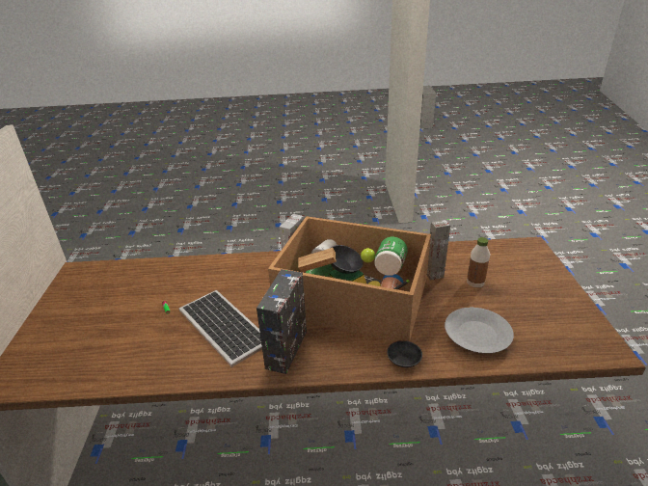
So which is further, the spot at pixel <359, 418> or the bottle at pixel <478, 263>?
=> the spot at pixel <359, 418>
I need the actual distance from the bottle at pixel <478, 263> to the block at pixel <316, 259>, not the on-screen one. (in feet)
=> ~1.6 feet
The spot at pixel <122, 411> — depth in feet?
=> ~6.2 feet
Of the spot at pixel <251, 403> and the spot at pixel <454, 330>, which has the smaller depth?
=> the spot at pixel <454, 330>
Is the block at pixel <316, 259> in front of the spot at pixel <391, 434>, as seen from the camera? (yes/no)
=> yes
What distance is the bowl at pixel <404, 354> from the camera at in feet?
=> ~4.2 feet
